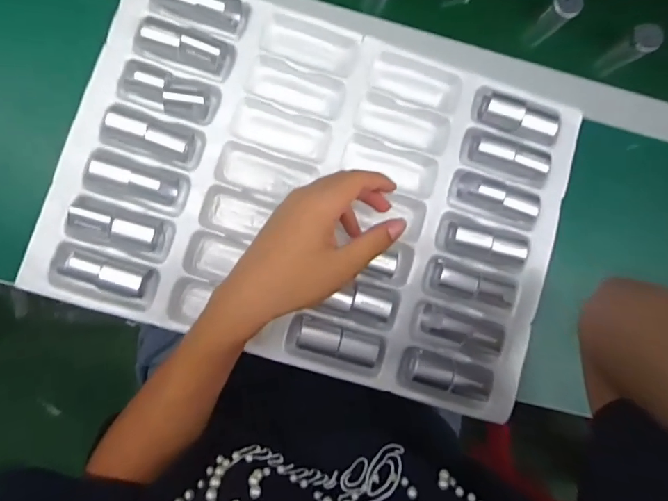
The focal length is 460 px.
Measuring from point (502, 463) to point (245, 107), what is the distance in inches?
34.38

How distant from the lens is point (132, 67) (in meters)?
0.392

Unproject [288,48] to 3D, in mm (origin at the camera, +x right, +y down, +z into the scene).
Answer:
(-45, -199, 433)

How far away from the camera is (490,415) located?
0.441 metres

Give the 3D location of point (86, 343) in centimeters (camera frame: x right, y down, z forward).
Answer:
(-58.4, 21.5, 108.6)

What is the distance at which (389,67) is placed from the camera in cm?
47.7

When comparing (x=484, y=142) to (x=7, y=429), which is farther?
(x=7, y=429)

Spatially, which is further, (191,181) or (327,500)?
(191,181)

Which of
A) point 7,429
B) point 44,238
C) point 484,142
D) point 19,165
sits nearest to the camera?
point 44,238

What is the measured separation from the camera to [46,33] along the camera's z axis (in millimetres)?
560

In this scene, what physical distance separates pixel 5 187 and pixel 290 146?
433 mm

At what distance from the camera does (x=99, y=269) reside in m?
0.387

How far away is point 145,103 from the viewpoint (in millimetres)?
400

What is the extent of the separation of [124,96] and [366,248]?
10.34 inches

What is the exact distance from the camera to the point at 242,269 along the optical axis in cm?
34.3

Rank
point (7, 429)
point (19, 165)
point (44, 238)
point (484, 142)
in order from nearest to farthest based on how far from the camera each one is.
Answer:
1. point (44, 238)
2. point (484, 142)
3. point (19, 165)
4. point (7, 429)

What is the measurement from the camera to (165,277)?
405 millimetres

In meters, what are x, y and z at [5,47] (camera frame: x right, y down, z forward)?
(-0.405, -0.251, 0.534)

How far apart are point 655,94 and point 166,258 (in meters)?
0.583

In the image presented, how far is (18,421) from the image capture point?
105.2cm

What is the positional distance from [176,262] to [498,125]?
330 millimetres

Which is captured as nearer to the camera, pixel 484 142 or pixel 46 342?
pixel 484 142

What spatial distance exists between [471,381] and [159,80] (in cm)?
38.7
